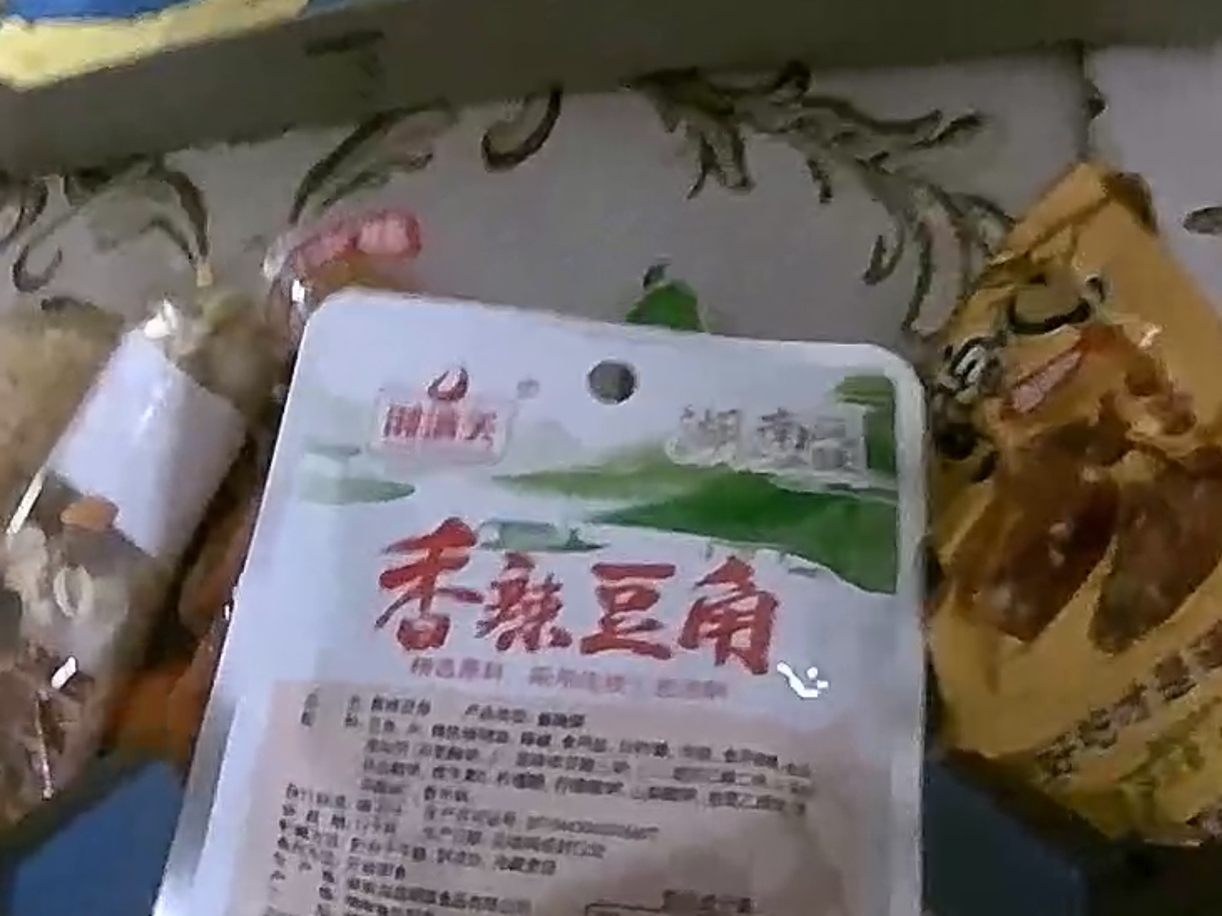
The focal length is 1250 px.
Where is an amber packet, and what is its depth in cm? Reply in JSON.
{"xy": [1164, 572], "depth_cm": 13.5}
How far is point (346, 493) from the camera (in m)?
0.180
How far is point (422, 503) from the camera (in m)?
0.177
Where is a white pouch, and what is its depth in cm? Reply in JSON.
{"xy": [550, 806], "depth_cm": 15.3}
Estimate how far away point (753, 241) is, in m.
0.228
